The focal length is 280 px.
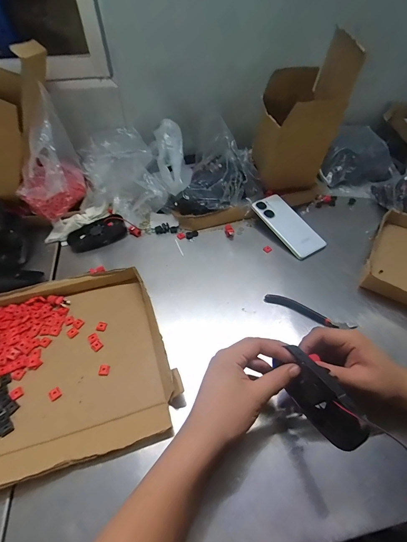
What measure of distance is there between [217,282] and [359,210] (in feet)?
1.373

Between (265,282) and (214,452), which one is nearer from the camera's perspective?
(214,452)

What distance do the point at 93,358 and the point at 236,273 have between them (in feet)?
0.935

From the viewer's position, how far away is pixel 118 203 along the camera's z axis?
60.4 cm

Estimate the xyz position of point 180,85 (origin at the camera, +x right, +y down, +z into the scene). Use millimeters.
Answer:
(-76, -623, 929)

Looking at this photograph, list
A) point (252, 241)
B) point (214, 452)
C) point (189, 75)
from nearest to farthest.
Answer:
point (214, 452)
point (252, 241)
point (189, 75)

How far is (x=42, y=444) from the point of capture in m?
0.322

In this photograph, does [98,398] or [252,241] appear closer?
[98,398]

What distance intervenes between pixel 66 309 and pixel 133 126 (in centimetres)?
48.7

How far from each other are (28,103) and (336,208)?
66.5 cm

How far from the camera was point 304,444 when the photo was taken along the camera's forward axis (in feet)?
1.218

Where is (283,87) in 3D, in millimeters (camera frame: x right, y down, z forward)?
(172, -394, 593)

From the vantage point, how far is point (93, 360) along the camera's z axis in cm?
39.4

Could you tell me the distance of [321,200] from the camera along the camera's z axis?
65.6cm

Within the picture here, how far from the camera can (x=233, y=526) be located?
28.7 cm

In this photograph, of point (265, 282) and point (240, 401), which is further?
point (265, 282)

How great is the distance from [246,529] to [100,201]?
0.608m

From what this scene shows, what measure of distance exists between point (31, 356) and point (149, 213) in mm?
356

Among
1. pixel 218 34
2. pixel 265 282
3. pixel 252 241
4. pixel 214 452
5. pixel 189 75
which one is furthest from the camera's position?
pixel 189 75

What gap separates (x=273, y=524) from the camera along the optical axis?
0.285 m

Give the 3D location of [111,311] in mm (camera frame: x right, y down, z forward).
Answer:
(-146, 65, 441)

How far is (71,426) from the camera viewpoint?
0.338m

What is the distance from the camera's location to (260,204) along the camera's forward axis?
0.593 metres
